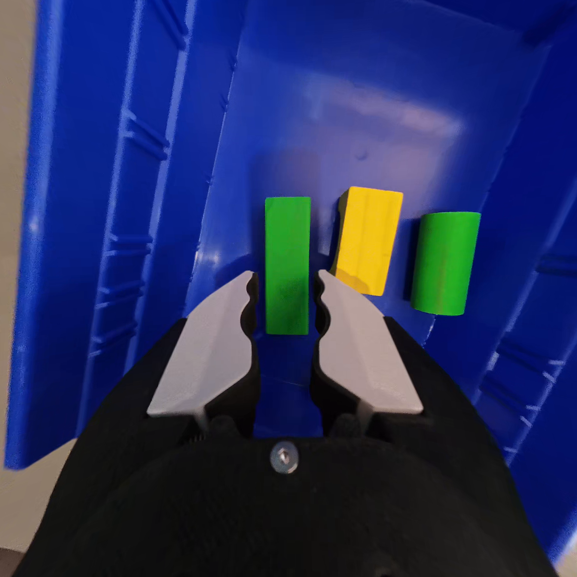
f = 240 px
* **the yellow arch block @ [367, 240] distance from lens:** 14.0 centimetres
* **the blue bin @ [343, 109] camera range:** 15.5 centimetres
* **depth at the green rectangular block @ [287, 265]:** 13.2 centimetres
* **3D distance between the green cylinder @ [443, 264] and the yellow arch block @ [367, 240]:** 4.8 centimetres
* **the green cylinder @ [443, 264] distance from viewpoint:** 14.3 centimetres
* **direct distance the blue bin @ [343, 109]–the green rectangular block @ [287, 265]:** 11.1 centimetres
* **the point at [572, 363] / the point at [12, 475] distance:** 40.1 centimetres
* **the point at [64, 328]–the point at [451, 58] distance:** 25.0 centimetres
